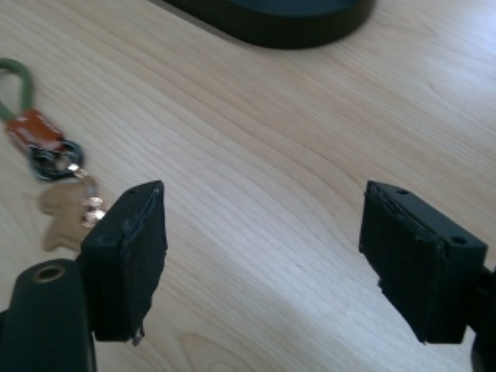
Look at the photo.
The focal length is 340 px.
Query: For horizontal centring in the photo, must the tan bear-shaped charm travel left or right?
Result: Right.
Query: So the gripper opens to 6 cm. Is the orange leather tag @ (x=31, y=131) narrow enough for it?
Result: Yes.
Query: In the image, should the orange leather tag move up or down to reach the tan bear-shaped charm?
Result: Down.
